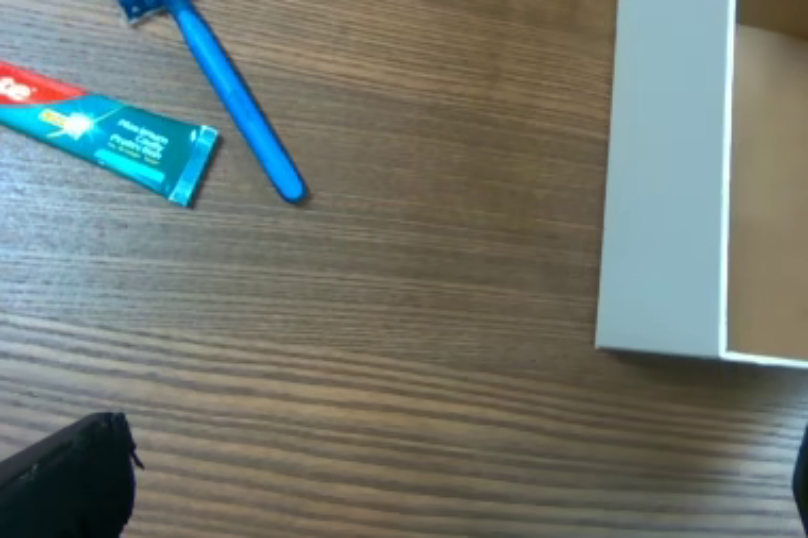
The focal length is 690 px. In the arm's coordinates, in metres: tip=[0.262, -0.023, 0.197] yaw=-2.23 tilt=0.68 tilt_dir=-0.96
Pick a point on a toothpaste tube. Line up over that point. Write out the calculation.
Toothpaste tube: pixel (143, 145)
Spot straight below the gripper: (350, 369)
Error right in the image: about -0.088 m
Error up in the image: about 0.090 m
Image right, in the arm's axes = (cos(yaw), sin(yaw)) = (cos(-2.23), sin(-2.23)) = (-0.612, -0.790)
Image up, in the arm's axes = (-sin(yaw), cos(yaw)) = (0.790, -0.612)
Move = error right * image right + error up * image up = -0.088 * (-0.612, -0.790) + 0.090 * (0.790, -0.612) = (0.125, 0.014) m
New position = tip + move = (0.262, -0.023) + (0.125, 0.014) = (0.387, -0.009) m
Length of the move = sqrt(0.125^2 + 0.014^2) = 0.126 m
Lined up before moving (within 0.02 m)? 0.126 >= 0.02, so no
